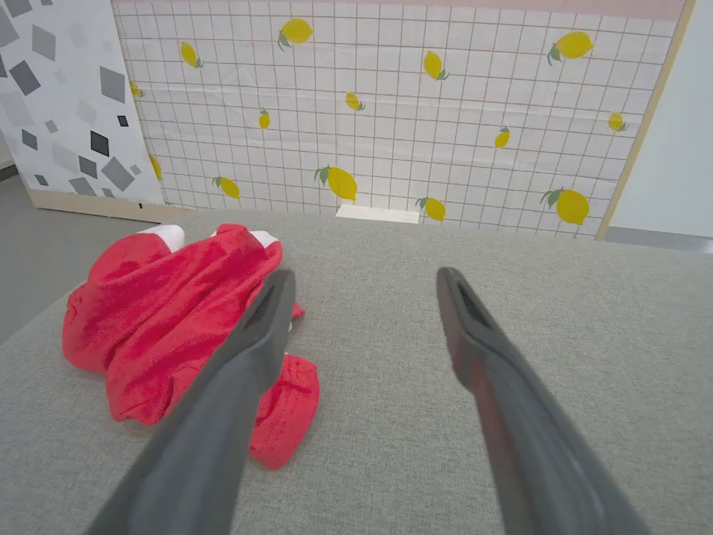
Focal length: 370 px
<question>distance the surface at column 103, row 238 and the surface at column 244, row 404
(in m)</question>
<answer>1.264</answer>
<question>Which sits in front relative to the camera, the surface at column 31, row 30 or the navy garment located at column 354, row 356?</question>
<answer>no navy garment in view</answer>
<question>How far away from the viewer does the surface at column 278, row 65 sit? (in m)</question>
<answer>0.816</answer>
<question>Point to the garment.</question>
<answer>column 168, row 319</answer>
